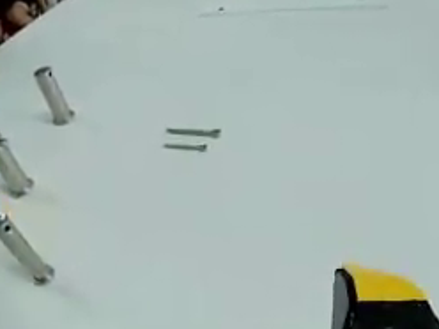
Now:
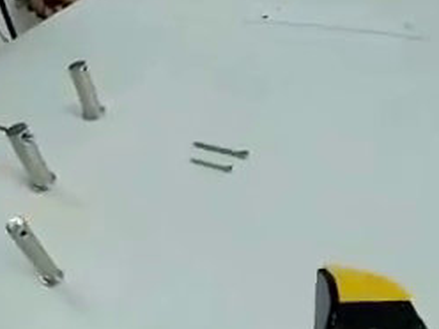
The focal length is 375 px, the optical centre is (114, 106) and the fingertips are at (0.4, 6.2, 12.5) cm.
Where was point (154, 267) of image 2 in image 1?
[143, 251]
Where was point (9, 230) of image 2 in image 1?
out of view
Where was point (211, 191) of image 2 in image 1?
[187, 174]
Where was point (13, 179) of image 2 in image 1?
out of view
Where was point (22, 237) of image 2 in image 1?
[6, 233]
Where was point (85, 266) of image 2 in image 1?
[74, 262]
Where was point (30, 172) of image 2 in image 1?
[8, 179]
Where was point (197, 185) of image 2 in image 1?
[173, 170]
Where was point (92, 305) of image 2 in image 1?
[84, 300]
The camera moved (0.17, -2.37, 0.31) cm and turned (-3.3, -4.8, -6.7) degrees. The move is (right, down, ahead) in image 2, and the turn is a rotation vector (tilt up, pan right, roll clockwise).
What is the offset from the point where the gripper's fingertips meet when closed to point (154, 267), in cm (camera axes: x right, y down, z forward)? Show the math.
Match in image 1: (143, 251)
Lens distortion: too large to triangulate
Depth by eye ≈ 23.6 cm
Right of the camera ≈ 2.7 cm
Down from the camera ≈ 10.9 cm
From the fingertips = (right, down, depth) - fingertips = (2.7, 10.9, 23.6) - (0.4, 6.2, 12.5) = (2.3, 4.7, 11.1) cm
Would closing now pinch that exact spot? no
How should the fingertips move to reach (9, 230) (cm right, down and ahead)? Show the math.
Match in image 1: out of view, so can't triangulate
Depth by eye ≈ 21.6 cm
Right of the camera ≈ -6.5 cm
Down from the camera ≈ 7.7 cm
From the fingertips = (right, down, depth) - fingertips = (-6.5, 7.7, 21.6) - (0.4, 6.2, 12.5) = (-6.9, 1.5, 9.1) cm
Would closing now pinch that exact spot? no
